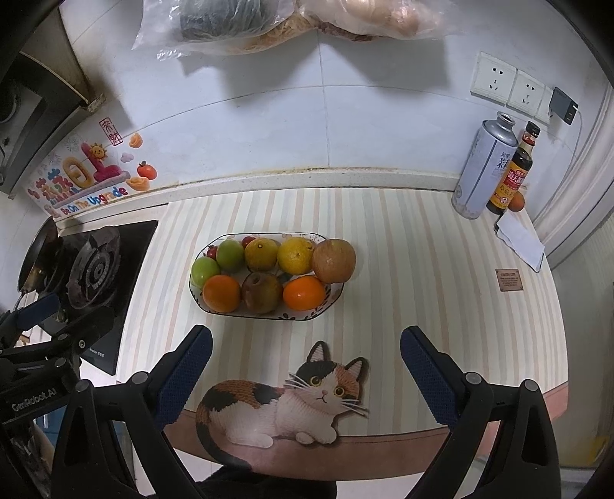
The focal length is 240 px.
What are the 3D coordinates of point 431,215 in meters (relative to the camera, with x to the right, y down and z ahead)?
(0.265, -0.095, 0.442)

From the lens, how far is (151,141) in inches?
15.35

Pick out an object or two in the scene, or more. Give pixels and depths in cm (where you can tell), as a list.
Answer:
- dark glass bottle (512, 173)
- tall metal can (484, 169): 31.9 cm
- white folded paper (522, 242)

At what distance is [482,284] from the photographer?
0.357 metres

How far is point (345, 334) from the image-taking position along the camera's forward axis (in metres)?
0.354

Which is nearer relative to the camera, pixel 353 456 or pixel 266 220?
pixel 353 456

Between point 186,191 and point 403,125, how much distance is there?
51.2cm

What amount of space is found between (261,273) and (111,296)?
414 mm

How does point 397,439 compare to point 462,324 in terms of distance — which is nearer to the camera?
point 397,439

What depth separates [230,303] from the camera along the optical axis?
343 millimetres

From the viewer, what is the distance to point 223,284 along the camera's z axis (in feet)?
1.122

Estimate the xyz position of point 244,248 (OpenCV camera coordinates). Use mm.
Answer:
(-107, -22, 409)

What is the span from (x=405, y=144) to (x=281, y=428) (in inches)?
21.38

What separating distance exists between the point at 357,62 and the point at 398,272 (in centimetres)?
36.0

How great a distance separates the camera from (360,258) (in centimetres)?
41.5

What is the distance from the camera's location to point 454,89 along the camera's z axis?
265 mm

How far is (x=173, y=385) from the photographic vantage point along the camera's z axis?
7.0 cm

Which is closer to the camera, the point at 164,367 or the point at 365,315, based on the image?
the point at 164,367
